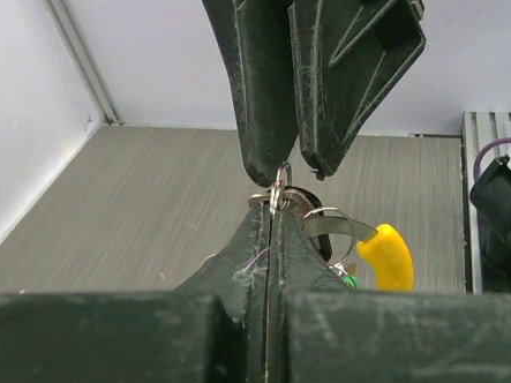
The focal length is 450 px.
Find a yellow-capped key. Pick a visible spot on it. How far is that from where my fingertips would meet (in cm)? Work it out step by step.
Where the fingertips would meet: at (266, 219), depth ~ 14.9 cm
Yellow-capped key: at (384, 252), depth ~ 17.0 cm
Forward = object depth - fingertip depth = 17.0 - 14.9 = 2.1 cm
Right of the fingertips ~ 4.4 cm
Down from the fingertips ~ 1.5 cm
Total distance = sqrt(forward**2 + right**2 + down**2) = sqrt(2.1**2 + 4.4**2 + 1.5**2) = 5.1 cm
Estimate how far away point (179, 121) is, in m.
0.957
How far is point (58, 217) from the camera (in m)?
0.751
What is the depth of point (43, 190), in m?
0.812
